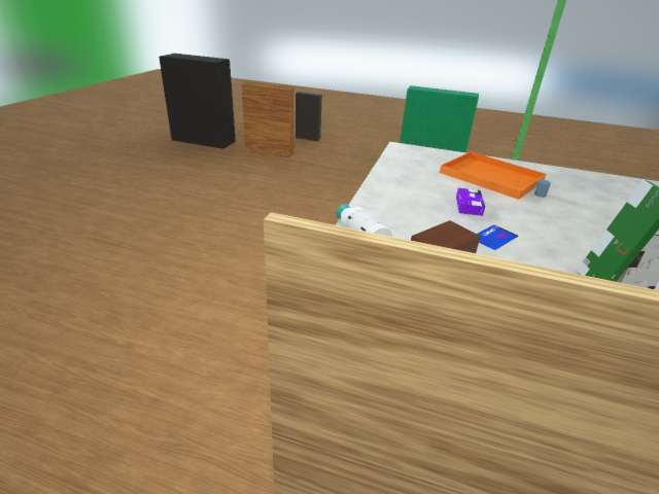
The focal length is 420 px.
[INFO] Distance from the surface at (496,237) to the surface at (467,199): 121 millimetres
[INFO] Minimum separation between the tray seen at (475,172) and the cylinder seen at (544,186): 11 millimetres
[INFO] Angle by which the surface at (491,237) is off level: 0°
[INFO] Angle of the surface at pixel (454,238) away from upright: 90°
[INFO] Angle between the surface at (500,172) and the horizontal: 2°
